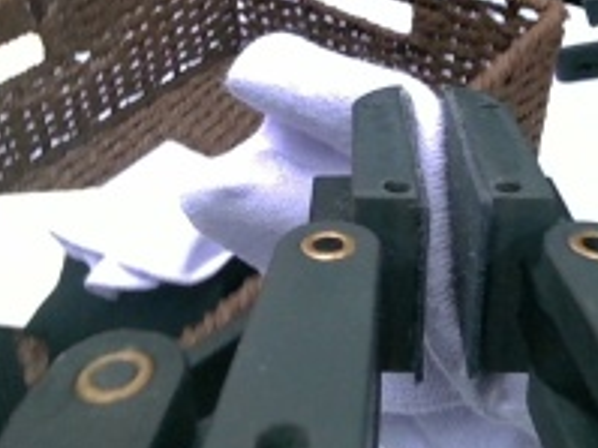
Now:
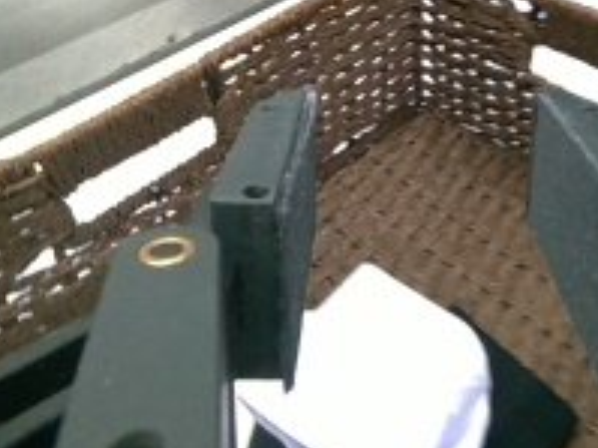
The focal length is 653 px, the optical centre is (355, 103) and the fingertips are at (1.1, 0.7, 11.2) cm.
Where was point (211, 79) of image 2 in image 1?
[34, 1]
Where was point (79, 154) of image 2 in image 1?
out of view
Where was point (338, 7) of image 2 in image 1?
out of view
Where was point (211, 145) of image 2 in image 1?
[41, 62]
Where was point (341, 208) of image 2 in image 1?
[162, 121]
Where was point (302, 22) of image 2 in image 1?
out of view
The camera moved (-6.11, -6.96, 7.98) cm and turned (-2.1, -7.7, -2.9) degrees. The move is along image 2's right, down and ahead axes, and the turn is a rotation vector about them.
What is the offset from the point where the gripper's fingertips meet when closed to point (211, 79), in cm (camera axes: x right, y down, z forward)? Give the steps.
Match in image 1: (34, 1)
Lens distortion: small
Corrected for the turn = (34, 1) rotated by (2.1, 7.7, 2.9) degrees = (141, -31)
Shift in y = -31 - 79 = -110 px
Pixels from centre = -31 - 103 = -134 px
Depth = (focal length · move down - pixels from centre · move ahead) / shift = (653 · (-6.96) - (-134) · 7.98) / (-110) = (-4544.88 - (-1069.32)) / (-110) = -3475.56 / (-110) = 31.6 cm
Right of the camera = (x - centre x) · depth / focal length = (211 - 355) · 31.6 / 653 = -7.0 cm
Down from the camera = (y - centre y) · depth / focal length = (79 - 103) · 31.6 / 653 = -1.2 cm
Offset = (right, down, depth) - fingertips = (-7.0, -1.2, 31.6) - (1.1, 0.7, 11.2) = (-8.1, -1.9, 20.4) cm
Between the fingers? no
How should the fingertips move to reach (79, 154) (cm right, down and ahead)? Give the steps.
Match in image 1: out of view, so can't triangulate
Depth ≈ 27.6 cm
Right of the camera = (x - centre x) · depth / focal length = (79 - 355) · 27.6 / 653 = -11.7 cm
Down from the camera = (y - centre y) · depth / focal length = (154 - 103) · 27.6 / 653 = 2.2 cm
Offset = (right, down, depth) - fingertips = (-11.7, 2.2, 27.6) - (1.1, 0.7, 11.2) = (-12.8, 1.5, 16.4) cm
Between the fingers? no
